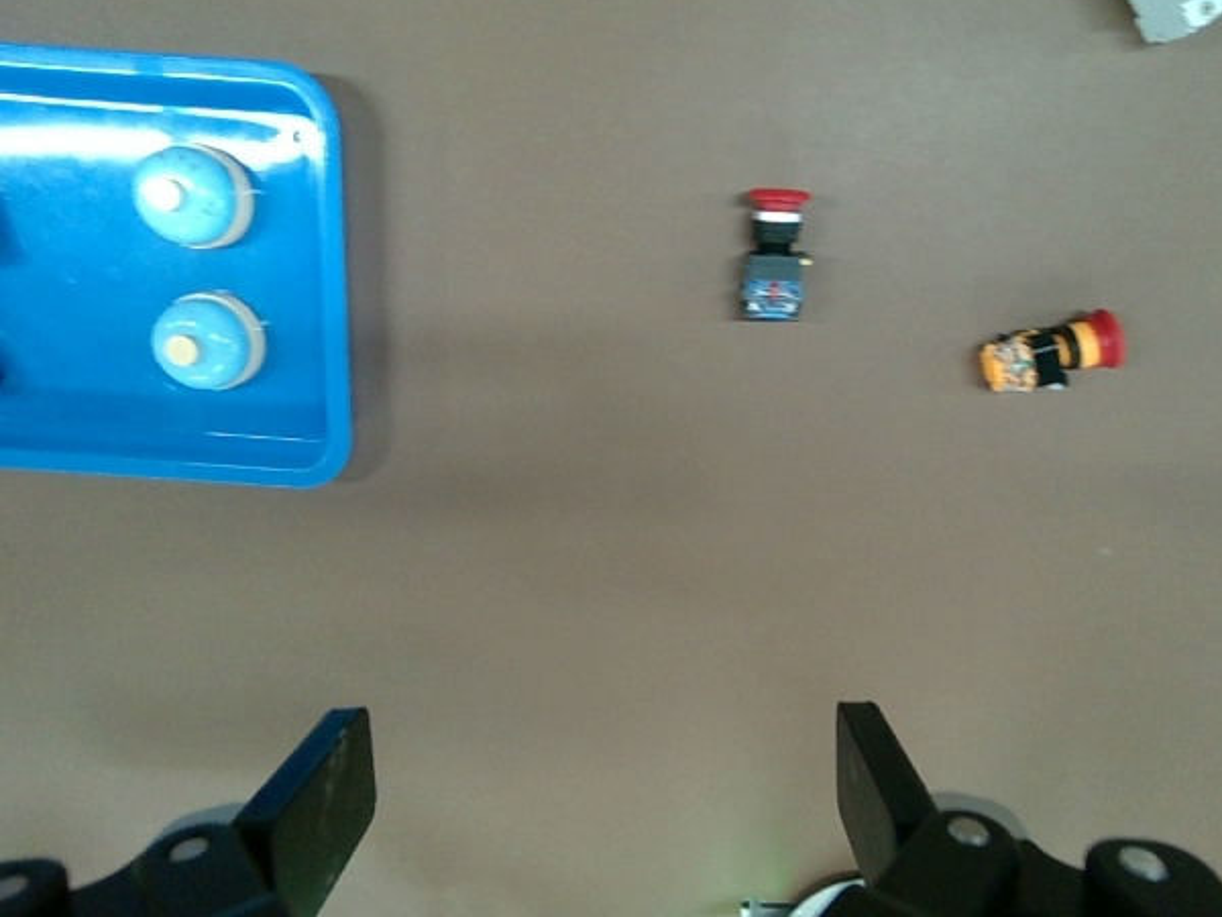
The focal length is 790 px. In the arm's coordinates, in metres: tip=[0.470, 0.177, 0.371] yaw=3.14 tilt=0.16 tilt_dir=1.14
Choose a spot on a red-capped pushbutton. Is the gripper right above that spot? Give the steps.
Red-capped pushbutton: at (766, 198)
Spot straight below the gripper: (670, 377)
Error right in the picture ≈ 0.059 m
Error up in the picture ≈ 0.113 m
Picture right, in the arm's axes = (cos(yaw), sin(yaw)) = (cos(3.14), sin(3.14)) = (-1.000, 0.002)
Picture up, in the arm's axes = (-sin(yaw), cos(yaw)) = (-0.002, -1.000)
Move = error right · picture right + error up · picture up = 0.059 · (-1.000, 0.002) + 0.113 · (-0.002, -1.000) = (-0.059, -0.113) m
New position = tip + move = (0.470, 0.177) + (-0.059, -0.113) = (0.411, 0.064) m
Length of the move = √((-0.059)² + (-0.113)²) = 0.127 m
Lined up (within 0.02 m)? 0.127 ≥ 0.02, so no
